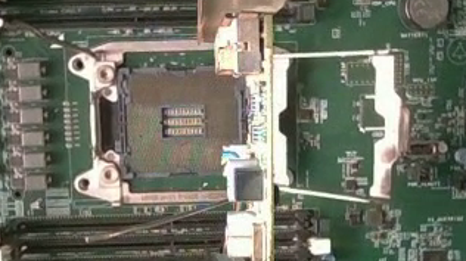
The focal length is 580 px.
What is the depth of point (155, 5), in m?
0.264
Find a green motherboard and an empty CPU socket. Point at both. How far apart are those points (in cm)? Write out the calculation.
Green motherboard: at (385, 227), depth ≈ 28.3 cm
Empty CPU socket: at (164, 118), depth ≈ 27.1 cm
Offset in the image plane ≈ 11.9 cm
Depth offset = 28.3 - 27.1 = 1.2 cm
Straight-line distance = sqrt(offset in the image plane^2 + depth offset^2) = sqrt(11.9^2 + 1.2^2) = 12.0 cm
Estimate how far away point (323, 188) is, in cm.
27.9
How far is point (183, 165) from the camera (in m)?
0.274
